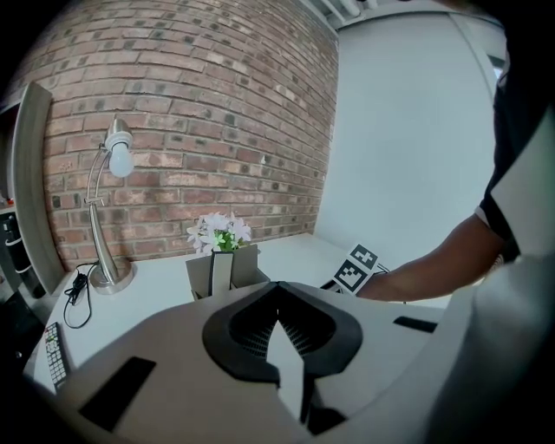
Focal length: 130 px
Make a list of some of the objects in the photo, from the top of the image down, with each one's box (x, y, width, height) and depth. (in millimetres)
- white flower: [204, 212, 26, 19], 338 mm
- white flower: [229, 219, 22, 24], 372 mm
- white flower: [186, 226, 16, 24], 375 mm
- white flower: [199, 229, 25, 24], 320 mm
- white flower: [230, 229, 9, 21], 362 mm
- gray cardboard box: [186, 245, 84, 55], 292 mm

